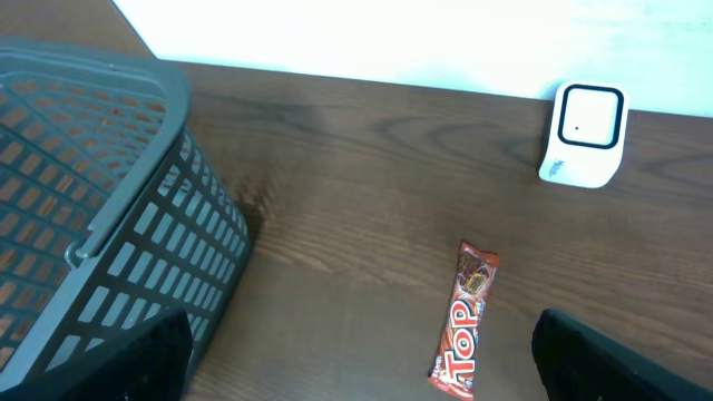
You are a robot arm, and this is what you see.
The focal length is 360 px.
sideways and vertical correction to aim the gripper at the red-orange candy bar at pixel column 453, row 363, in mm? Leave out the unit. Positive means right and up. 109, -277
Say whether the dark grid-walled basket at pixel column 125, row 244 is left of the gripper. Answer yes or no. yes
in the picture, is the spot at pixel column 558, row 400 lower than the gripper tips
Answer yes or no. yes
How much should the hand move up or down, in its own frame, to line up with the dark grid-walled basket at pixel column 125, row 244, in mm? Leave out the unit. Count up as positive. -80
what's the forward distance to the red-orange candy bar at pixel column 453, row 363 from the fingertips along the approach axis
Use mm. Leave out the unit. 219
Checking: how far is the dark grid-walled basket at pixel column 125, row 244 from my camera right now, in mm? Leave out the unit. 277
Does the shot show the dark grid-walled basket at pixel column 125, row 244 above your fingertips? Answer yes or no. yes
